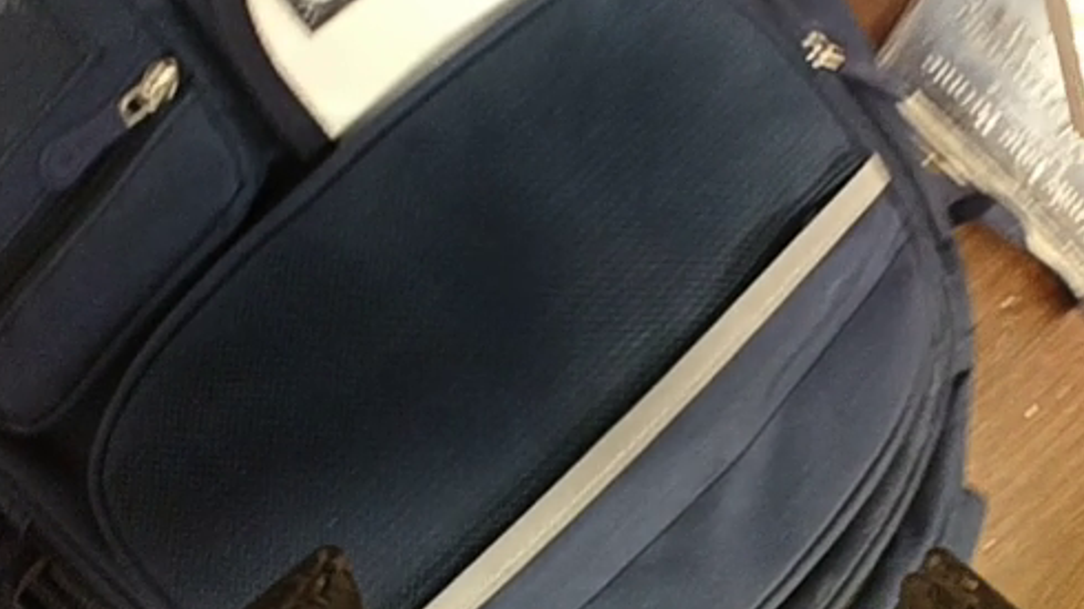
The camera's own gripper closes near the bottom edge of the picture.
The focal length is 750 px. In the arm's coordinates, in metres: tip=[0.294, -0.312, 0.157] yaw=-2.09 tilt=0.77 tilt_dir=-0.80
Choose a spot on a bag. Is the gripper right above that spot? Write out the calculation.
Bag: pixel (412, 184)
Where the gripper would land: (544, 530)
Gap right in the picture ≈ -0.036 m
Gap up in the picture ≈ 0.084 m
Picture right, in the arm's axes = (cos(yaw), sin(yaw)) = (cos(-2.09), sin(-2.09)) = (-0.496, -0.868)
Picture up, in the arm's axes = (-sin(yaw), cos(yaw)) = (0.868, -0.496)
Move = gap right × picture right + gap up × picture up = -0.036 × (-0.496, -0.868) + 0.084 × (0.868, -0.496) = (0.091, -0.010) m
Goal = tip + move = (0.294, -0.312) + (0.091, -0.010) = (0.385, -0.322) m
Distance to move = √(0.091² + (-0.010)²) = 0.092 m
Lined up (within 0.02 m)? 0.092 ≥ 0.02, so no
